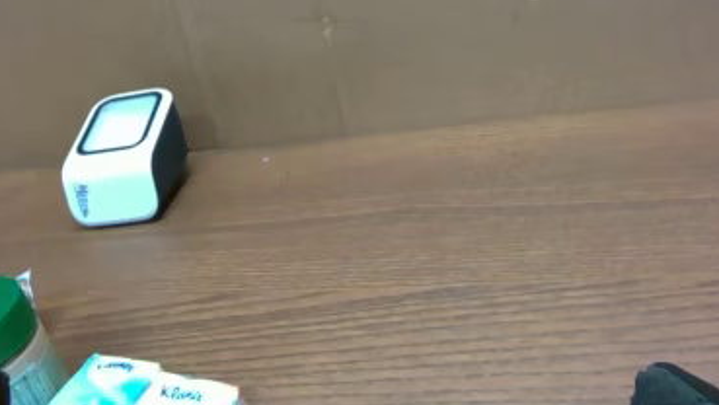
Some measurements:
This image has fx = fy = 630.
what is distance of the surface at (x=125, y=185) to the camera
Use cm. Reply in plain English.
From where the picture was taken, the surface at (x=125, y=185) is about 55.1 cm away.
The surface at (x=480, y=324) — depth? Use cm. Reply in plain English.
The distance from the camera to the surface at (x=480, y=324) comes out to 37.7 cm.
Are the camera and the surface at (x=632, y=90) less than 100 cm apart? Write 1 for yes and 0 for no.
1
the depth at the surface at (x=472, y=267)? Use cm. Reply in plain English.
The range from the camera to the surface at (x=472, y=267) is 42.4 cm.
What's the range from the camera to the surface at (x=197, y=244)? Use cm. Reply in plain English.
The distance from the camera to the surface at (x=197, y=244) comes out to 52.1 cm.
